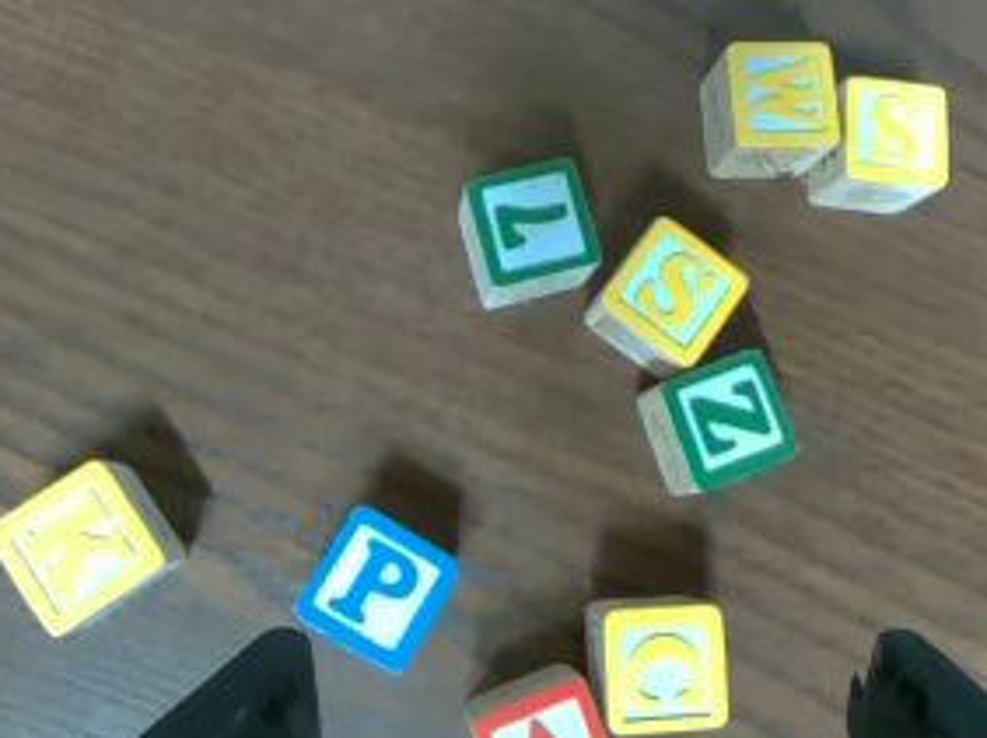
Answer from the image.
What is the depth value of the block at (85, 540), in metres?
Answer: Around 0.263 metres.
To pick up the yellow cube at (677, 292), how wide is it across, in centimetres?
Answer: Around 2.9 centimetres.
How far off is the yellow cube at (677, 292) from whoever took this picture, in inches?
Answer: Around 11.7 inches.
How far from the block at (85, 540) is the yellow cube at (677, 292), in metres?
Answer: Around 0.156 metres.
